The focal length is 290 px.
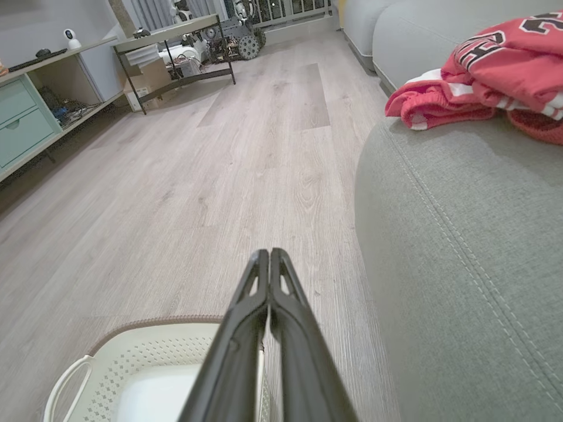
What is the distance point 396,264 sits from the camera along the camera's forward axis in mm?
322

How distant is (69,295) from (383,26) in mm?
1581

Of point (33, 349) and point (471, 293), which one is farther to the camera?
point (33, 349)

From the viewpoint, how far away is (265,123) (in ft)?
4.875

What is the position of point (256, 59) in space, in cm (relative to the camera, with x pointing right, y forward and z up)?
(-24.5, 286.3, 149.0)

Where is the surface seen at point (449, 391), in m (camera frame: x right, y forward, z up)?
(0.126, 0.223, -0.136)

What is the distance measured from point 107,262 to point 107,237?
141 mm

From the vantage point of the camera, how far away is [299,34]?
3374 mm

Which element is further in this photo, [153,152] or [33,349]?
[153,152]

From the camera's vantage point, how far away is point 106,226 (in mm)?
1036

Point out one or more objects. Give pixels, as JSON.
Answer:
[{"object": "metal-legged table", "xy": [168, 40]}]

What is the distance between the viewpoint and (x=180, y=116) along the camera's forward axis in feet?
6.270

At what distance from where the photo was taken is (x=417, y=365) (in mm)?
268

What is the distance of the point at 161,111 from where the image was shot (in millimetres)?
2139

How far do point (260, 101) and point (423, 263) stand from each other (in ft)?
5.568

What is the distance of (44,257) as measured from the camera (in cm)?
97.5

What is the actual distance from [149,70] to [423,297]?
2427 millimetres

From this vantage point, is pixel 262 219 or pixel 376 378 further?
pixel 262 219
